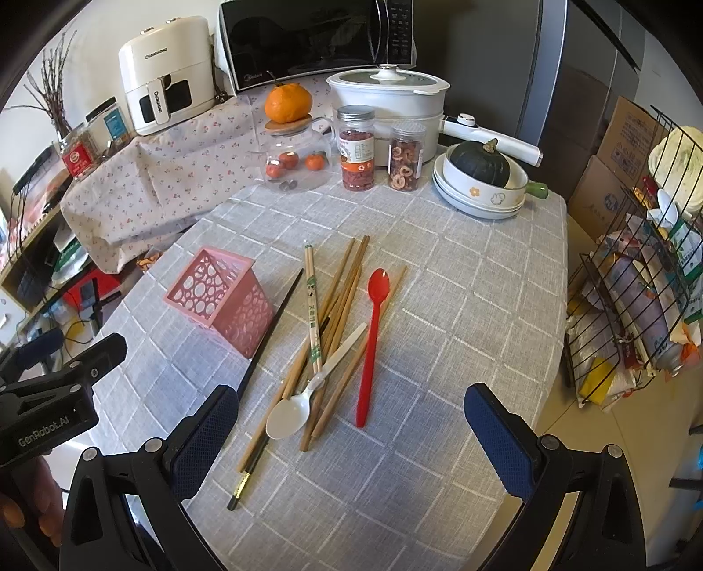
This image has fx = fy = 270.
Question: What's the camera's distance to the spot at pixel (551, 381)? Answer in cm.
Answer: 26.2 cm, roughly.

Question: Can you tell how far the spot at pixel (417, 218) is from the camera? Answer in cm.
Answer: 40.3 cm or so.

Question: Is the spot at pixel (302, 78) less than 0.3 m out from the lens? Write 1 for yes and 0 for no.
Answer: 0

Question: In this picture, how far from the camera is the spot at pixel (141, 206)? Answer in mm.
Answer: The depth is 508 mm.

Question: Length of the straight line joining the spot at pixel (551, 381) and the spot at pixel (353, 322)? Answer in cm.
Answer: Straight line: 26.3 cm.

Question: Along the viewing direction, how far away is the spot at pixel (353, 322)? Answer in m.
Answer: I'd say 0.317 m.

